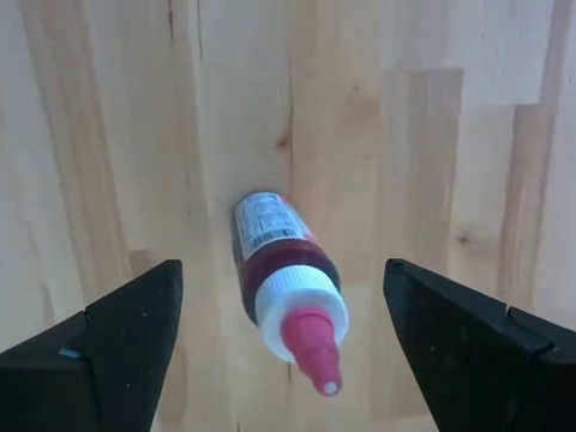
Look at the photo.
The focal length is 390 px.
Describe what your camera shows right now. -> A small dark red bottle with a white cap and a pink tip is on a light wooden surface, with two black gripper fingers at the lower edges.
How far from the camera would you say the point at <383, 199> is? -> approximately 21.4 cm
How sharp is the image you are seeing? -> Slightly soft and blurry
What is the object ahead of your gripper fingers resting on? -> The bottle is resting on a wooden surface.
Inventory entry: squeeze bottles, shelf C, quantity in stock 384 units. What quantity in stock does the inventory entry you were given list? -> 384 units
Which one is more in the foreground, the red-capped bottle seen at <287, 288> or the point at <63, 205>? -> the red-capped bottle seen at <287, 288>
